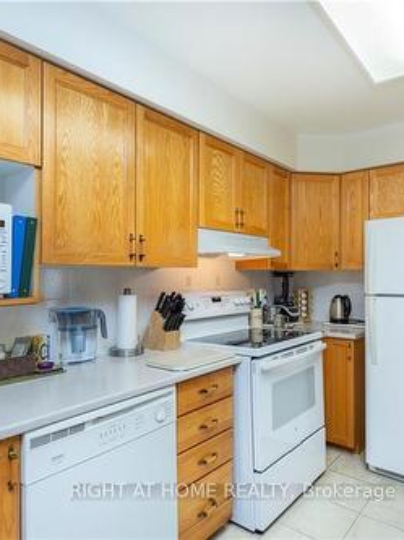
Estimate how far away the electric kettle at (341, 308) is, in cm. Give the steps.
Opposite edges: (340, 294), (340, 323)
Actual size ≈ 24.7 cm
Size in the image = 323 − 294 = 29 px
Focal length ≈ 390 px
Distance = focal length × actual size / size in the image = 390 × 24.7 / 29 = 332.2 cm
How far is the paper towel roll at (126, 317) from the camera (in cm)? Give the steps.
Opposite edges: (127, 293), (126, 349)
Actual size ≈ 30.3 cm
Size in the image = √((127 − 126)² + (349 − 293)²) = 56 px
Distance = focal length × actual size / size in the image = 390 × 30.3 / 56 = 211.0 cm
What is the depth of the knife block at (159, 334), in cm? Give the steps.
Opposite edges: (156, 311), (156, 350)
Actual size ≈ 22.5 cm
Size in the image = 350 − 311 = 39 px
Distance = focal length × actual size / size in the image = 390 × 22.5 / 39 = 225.0 cm
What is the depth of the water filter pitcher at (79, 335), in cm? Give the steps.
Opposite edges: (79, 305), (79, 363)
Actual size ≈ 28.2 cm
Size in the image = 363 − 305 = 58 px
Distance = focal length × actual size / size in the image = 390 × 28.2 / 58 = 189.6 cm
